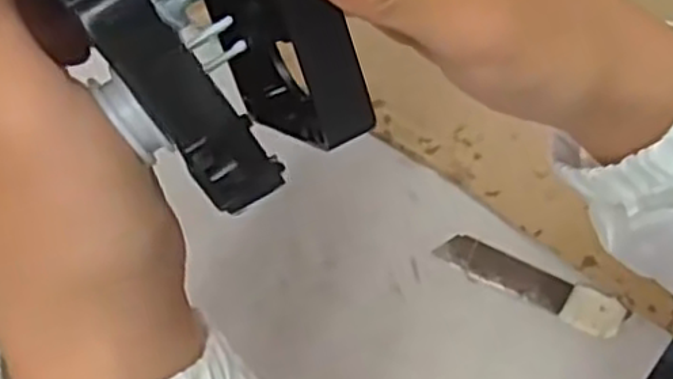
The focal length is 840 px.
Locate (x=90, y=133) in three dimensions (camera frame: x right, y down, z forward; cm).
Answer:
(-5.4, -1.3, 20.2)

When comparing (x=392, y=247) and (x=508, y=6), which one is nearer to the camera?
(x=508, y=6)

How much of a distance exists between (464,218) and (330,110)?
8.90 inches

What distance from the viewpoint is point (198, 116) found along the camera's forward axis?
0.21 metres

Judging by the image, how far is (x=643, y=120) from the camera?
250 millimetres

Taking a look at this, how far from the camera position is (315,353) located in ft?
1.40

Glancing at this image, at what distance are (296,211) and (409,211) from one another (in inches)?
2.25

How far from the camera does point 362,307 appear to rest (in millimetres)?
431

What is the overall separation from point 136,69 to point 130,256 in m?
0.04

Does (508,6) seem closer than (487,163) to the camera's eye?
Yes

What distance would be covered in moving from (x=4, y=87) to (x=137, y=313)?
0.210 feet

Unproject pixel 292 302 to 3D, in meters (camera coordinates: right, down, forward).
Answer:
(-0.020, 0.055, 0.434)

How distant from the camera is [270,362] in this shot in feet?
1.40

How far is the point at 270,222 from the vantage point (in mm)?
439

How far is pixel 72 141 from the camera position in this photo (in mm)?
199

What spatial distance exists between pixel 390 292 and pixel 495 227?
6.3 centimetres

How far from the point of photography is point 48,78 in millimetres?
199

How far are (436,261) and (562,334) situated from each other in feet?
0.24

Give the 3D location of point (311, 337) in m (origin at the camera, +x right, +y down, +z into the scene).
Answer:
(-0.011, 0.072, 0.429)

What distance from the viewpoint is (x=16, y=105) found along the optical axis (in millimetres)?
193
